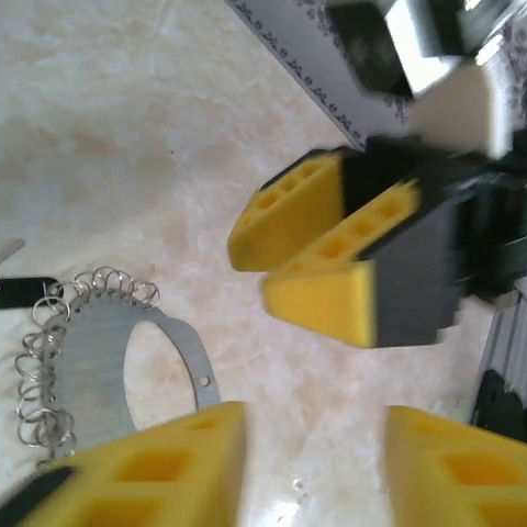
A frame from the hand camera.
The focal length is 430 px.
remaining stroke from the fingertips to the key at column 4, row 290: 18.3 centimeters
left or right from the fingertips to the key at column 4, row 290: Left
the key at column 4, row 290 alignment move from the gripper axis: Left 21.2 centimeters, then down 7.0 centimeters
